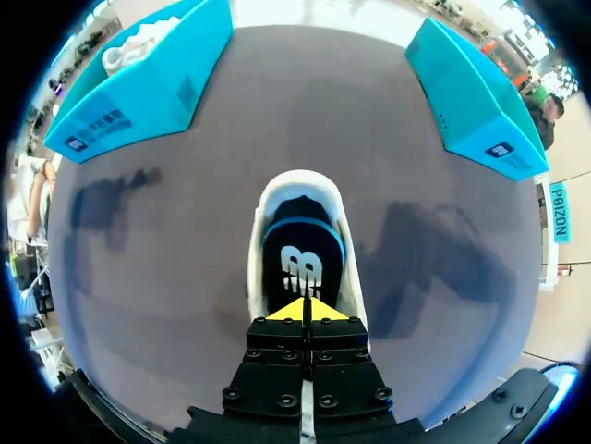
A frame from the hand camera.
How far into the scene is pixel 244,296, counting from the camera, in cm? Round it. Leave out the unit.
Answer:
20
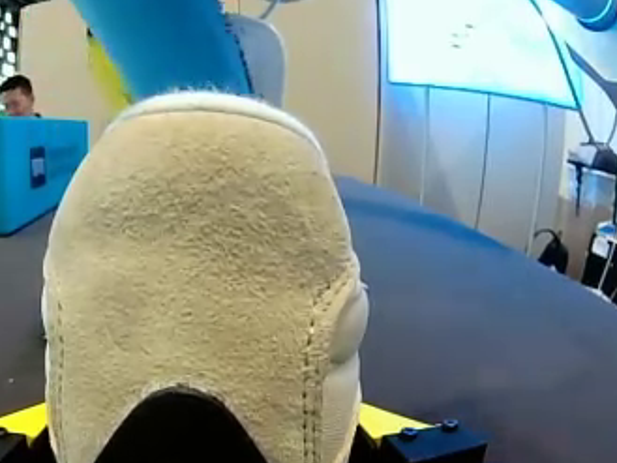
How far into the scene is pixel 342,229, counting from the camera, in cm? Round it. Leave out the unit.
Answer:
7
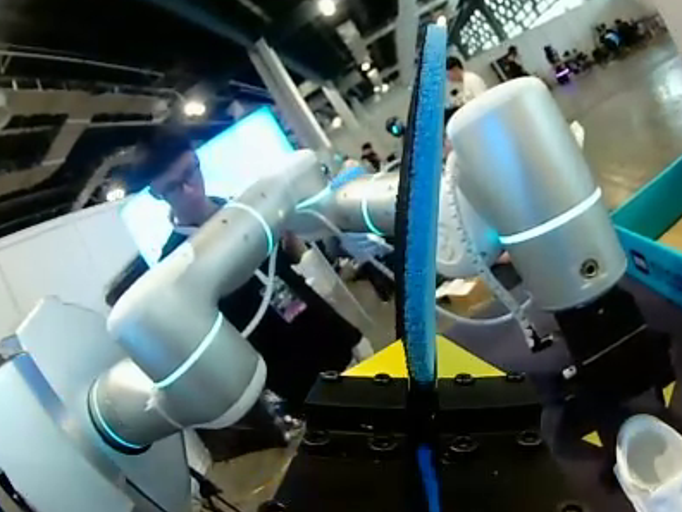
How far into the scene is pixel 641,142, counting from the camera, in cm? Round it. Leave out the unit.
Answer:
261
